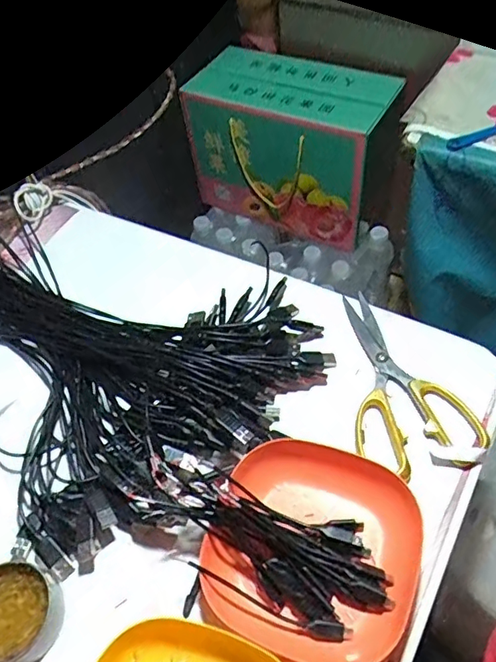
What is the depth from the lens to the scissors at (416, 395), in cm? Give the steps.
Edges: (343, 297), (487, 449)
True size across the line of sight ~ 18.2 cm
Apparent size = sqrt((487 - 343)**2 + (449 - 297)**2) = 209 px
Focal length ~ 530 px
Depth = focal length * true size / apparent size = 530 * 18.2 / 209 = 46.2 cm
